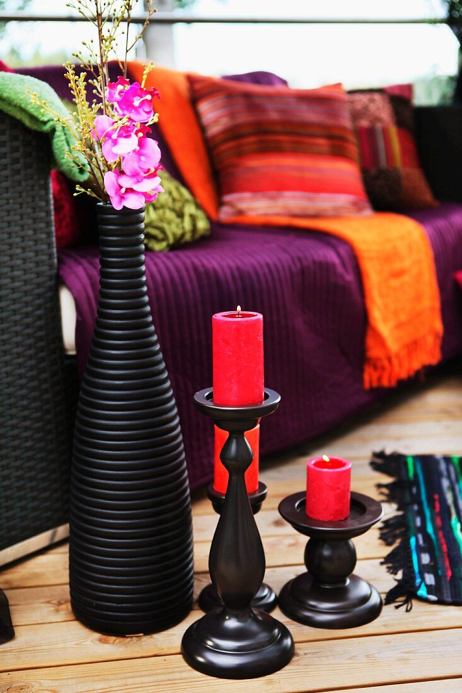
- Would you mind estimating how wide the patterned pillow seen at (281,150) is in m? A rough figure will do. Format: JSON
- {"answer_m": 0.5}
- Which one's nearer, the black ribbed vase seen at (128,457) or the patterned pillow seen at (281,150)? Format: JSON
- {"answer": "black ribbed vase"}
- Estimate the actual length of the black candlestick seen at (237,565). (in m) A rough figure will do. Format: JSON
- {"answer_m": 0.4}
- Actual length of the black ribbed vase seen at (128,457), please. (in m) A rough figure will do. Format: JSON
- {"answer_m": 0.6}
- Estimate the distance from the camera to the black candlestick seen at (237,565). (in m) A rough figure will do. Format: JSON
- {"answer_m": 1.7}
